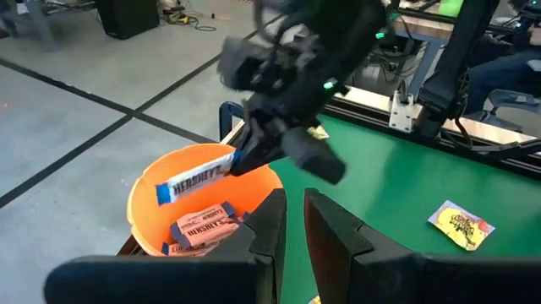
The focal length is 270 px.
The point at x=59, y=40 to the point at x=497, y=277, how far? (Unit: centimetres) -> 399cm
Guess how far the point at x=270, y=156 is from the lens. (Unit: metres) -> 0.29m
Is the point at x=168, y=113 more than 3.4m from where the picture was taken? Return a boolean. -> false
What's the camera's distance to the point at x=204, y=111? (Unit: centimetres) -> 220cm
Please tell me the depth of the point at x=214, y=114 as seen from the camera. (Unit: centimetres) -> 218cm
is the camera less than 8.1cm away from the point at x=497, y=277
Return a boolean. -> true
